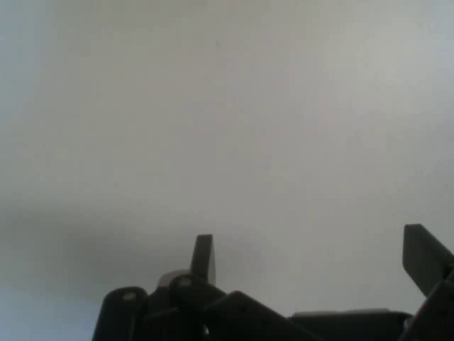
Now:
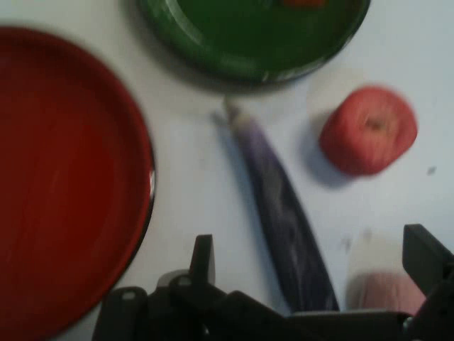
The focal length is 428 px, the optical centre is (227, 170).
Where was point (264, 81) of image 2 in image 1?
out of view
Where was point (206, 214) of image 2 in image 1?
out of view
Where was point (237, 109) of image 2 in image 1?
out of view
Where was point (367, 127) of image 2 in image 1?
out of view
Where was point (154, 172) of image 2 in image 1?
out of view
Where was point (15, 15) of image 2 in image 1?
out of view
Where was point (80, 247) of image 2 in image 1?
out of view
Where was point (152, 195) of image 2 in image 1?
out of view
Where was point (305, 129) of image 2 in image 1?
out of view
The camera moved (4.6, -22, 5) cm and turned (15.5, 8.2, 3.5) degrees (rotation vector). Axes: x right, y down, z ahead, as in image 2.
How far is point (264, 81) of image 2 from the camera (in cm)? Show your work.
Same point in image 1: out of view, so can't triangulate
Estimated depth ≈ 37.6 cm
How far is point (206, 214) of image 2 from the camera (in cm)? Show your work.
Same point in image 1: out of view, so can't triangulate
Estimated depth ≈ 37.3 cm
